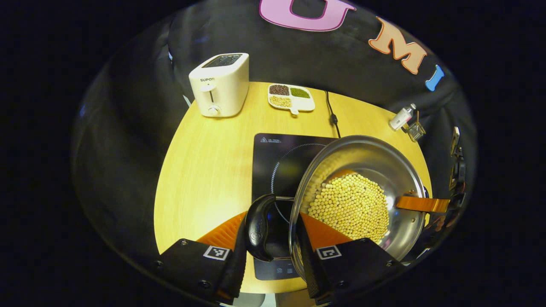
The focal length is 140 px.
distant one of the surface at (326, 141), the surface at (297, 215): the surface at (326, 141)
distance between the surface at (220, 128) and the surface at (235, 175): 153mm
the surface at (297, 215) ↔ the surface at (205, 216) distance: 208mm
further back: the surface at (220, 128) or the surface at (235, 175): the surface at (220, 128)
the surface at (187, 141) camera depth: 305mm
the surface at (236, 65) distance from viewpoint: 241mm
